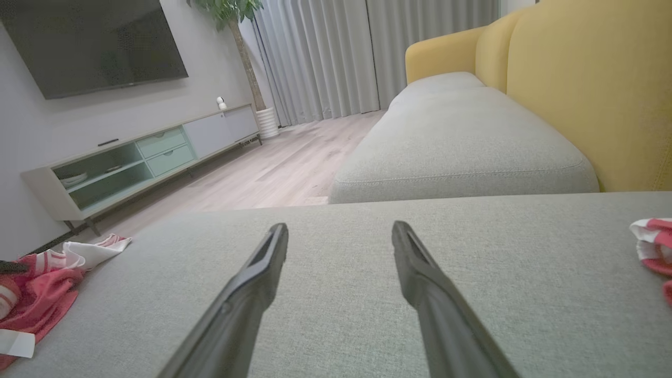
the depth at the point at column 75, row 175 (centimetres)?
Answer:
164.7cm
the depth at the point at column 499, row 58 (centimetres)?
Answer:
129.5cm
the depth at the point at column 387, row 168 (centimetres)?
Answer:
61.2cm
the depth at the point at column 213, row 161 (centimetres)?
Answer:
294.9cm
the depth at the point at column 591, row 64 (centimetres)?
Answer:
51.2cm
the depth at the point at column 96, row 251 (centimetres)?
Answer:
43.2cm
